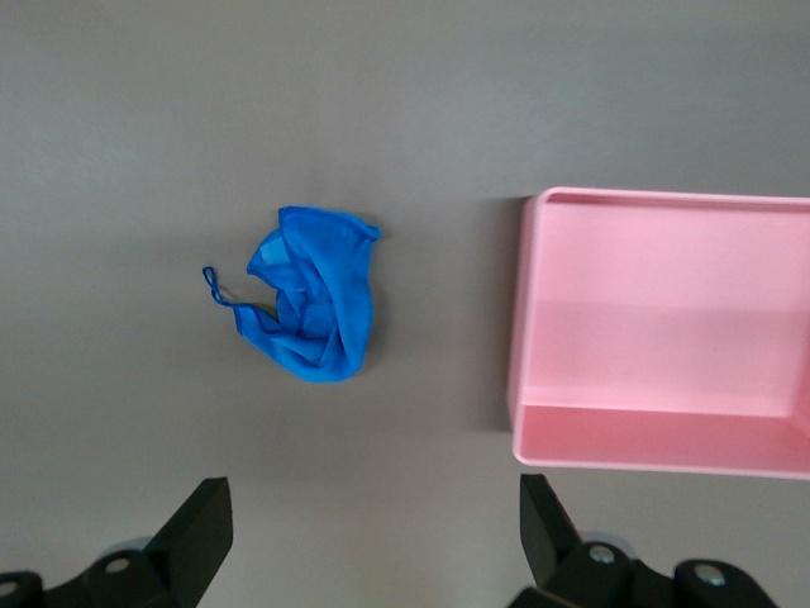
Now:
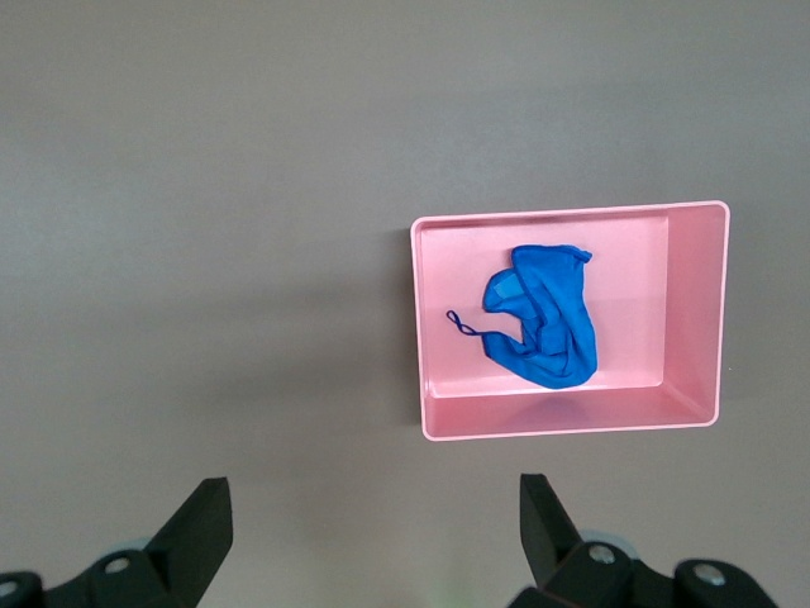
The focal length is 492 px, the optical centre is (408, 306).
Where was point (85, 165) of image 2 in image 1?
[117, 78]
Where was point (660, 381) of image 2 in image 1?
[787, 412]
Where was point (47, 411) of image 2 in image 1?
[55, 372]
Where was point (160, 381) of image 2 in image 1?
[190, 352]
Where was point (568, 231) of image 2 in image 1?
[711, 221]
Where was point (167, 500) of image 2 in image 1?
[188, 487]
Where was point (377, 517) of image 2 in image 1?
[428, 528]
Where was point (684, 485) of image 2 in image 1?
[789, 530]
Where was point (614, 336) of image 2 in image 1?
[740, 352]
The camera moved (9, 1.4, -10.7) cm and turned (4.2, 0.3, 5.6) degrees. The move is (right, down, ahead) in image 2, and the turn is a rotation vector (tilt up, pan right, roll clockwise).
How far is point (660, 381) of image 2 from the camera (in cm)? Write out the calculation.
Same point in image 1: (787, 412)
Lens distortion: small
With the camera's turn undone = (787, 412) rotated by (-4.2, -0.3, -5.6) degrees = (799, 412)
Disparity in x = 799 - 660 = 139 px
Pixels from centre = 799 - 408 = 391 px
Depth = (focal length · move right - pixels from centre · move ahead) / disparity = (492 · 9 - 391 · (-10.7)) / 139 = (4428 - (-4183.7)) / 139 = 8611.7 / 139 = 62.0 cm
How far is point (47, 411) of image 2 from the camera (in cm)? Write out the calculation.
Same point in image 1: (55, 372)
Lens distortion: small
With the camera's turn undone = (55, 372) rotated by (-4.2, -0.3, -5.6) degrees = (56, 445)
Disparity in y = 445 - 411 = 34 px
Pixels from centre = 445 - 306 = 139 px
Depth = (focal length · move down - pixels from centre · move ahead) / disparity = (492 · 1.4 - 139 · (-10.7)) / 34 = (688.8 - (-1487.3)) / 34 = 2176.1 / 34 = 64.0 cm
